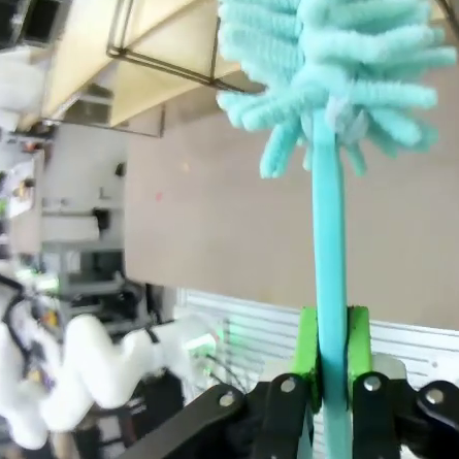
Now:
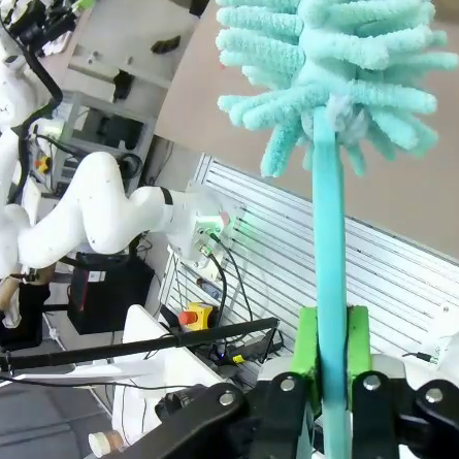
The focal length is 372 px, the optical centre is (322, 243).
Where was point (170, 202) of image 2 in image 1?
[157, 341]
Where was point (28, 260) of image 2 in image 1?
[56, 426]
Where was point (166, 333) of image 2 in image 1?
hidden
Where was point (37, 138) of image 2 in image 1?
[38, 296]
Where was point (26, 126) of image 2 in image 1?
[6, 318]
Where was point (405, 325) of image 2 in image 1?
hidden
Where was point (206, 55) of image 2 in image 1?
[141, 191]
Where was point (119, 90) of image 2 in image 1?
[100, 221]
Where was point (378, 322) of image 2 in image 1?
hidden
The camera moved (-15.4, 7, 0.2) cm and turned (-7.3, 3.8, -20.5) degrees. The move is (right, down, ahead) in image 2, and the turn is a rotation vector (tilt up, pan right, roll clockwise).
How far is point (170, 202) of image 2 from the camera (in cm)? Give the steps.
Match in image 1: (157, 341)
Lens distortion: too large to triangulate
Depth ≈ 88.1 cm
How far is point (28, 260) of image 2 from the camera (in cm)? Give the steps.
Match in image 1: (56, 426)
Lens distortion: too large to triangulate
Depth ≈ 73.3 cm
